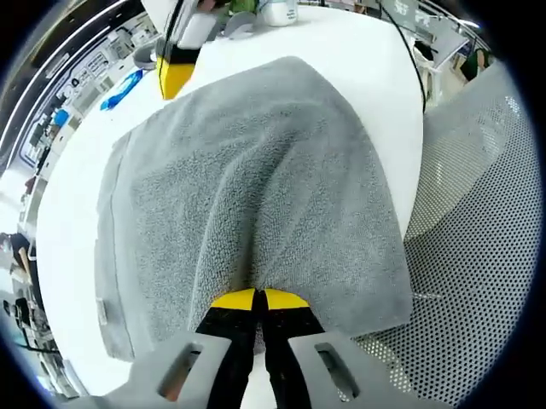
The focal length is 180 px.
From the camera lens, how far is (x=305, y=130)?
6.04 inches

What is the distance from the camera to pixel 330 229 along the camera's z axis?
0.123m

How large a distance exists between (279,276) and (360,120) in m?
0.178

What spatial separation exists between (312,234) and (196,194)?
104mm

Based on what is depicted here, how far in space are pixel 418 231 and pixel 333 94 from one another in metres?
0.171

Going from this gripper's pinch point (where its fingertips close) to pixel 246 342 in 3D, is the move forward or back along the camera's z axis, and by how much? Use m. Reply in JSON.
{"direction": "back", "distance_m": 0.068}

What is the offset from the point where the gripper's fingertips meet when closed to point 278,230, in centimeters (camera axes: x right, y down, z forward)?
(1.1, -3.4, 0.5)

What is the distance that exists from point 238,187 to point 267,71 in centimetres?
19.2

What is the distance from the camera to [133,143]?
0.216 metres

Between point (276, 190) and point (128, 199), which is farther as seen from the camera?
point (128, 199)

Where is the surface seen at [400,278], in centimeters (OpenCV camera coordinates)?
(10.2, 5.4, 10.0)

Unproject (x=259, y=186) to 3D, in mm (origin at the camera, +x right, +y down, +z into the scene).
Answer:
(-5, -16, 141)

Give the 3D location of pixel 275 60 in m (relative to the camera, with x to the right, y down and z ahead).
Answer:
(0.015, -0.231, 0.215)

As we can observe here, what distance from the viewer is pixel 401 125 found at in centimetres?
15.5

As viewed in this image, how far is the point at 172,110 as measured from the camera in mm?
218

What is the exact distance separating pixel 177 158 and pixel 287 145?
117mm

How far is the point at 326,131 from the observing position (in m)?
0.150

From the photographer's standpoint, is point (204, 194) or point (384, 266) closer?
point (384, 266)

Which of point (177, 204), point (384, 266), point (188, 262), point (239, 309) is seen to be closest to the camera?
point (239, 309)

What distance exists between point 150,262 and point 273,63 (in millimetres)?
306

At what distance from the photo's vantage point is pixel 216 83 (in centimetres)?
22.1

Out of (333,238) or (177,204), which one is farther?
(177,204)

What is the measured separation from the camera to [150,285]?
130mm

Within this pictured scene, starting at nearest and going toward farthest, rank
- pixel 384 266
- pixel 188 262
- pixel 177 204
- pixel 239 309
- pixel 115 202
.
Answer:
pixel 239 309 → pixel 384 266 → pixel 188 262 → pixel 177 204 → pixel 115 202

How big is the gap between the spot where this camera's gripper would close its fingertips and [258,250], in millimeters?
20

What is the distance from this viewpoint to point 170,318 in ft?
0.386

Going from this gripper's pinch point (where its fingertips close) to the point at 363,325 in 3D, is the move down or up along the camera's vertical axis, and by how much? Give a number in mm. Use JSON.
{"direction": "down", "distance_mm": 35}
